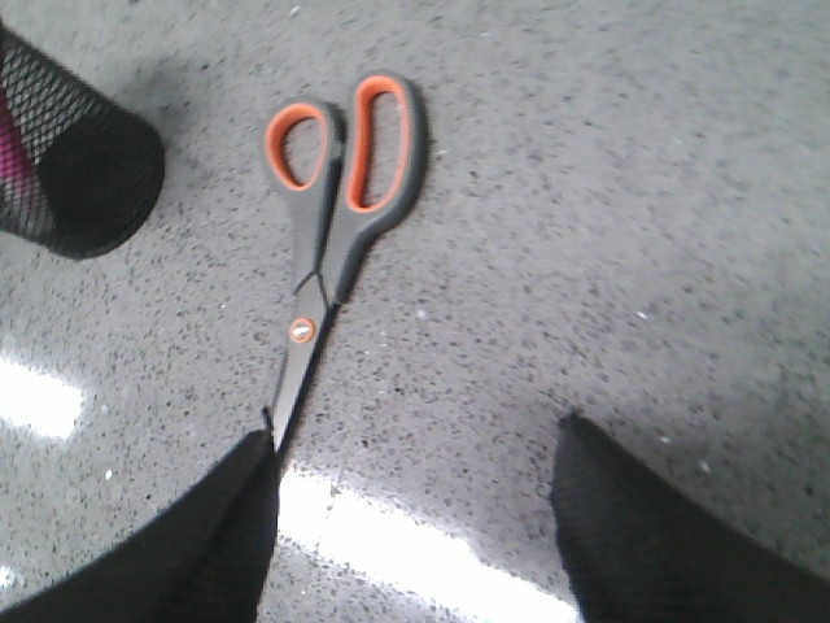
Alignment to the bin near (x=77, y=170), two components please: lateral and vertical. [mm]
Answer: 158 left, then 21 up
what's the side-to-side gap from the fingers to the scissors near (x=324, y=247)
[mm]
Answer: 39 left
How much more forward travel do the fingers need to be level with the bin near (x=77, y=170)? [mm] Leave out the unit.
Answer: 205
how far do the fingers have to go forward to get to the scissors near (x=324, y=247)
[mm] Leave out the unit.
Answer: 165
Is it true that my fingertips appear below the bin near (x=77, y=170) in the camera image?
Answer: yes
